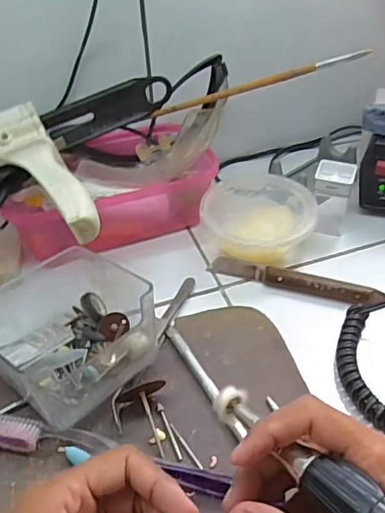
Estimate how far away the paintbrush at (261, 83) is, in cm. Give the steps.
Edges: (150, 116), (372, 51)
Real span parallel to the image plane ≈ 19.5 cm
Apparent span = sqrt((372 - 150)^2 + (116 - 51)^2) = 231 px
Focal length ≈ 490 px
Distance = focal length * real span / apparent span = 490 * 19.5 / 231 = 41.4 cm
